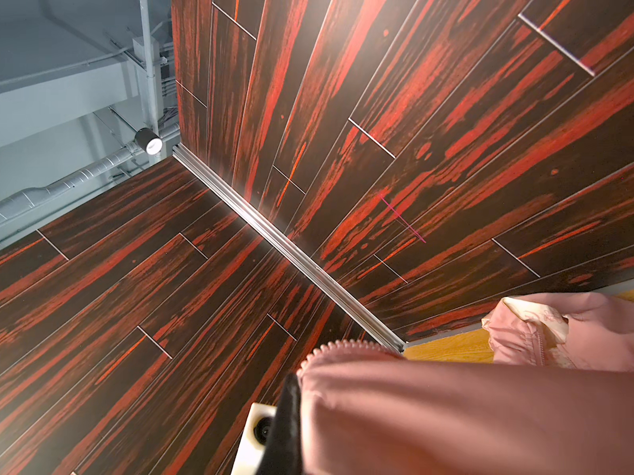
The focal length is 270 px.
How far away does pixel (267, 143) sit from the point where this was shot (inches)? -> 25.4in
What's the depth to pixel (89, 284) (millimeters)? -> 599mm
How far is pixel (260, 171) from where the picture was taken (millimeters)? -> 726mm
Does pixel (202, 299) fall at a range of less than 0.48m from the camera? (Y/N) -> N
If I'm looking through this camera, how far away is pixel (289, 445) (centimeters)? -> 6.3cm
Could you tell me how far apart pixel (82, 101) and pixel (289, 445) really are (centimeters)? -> 269.3cm
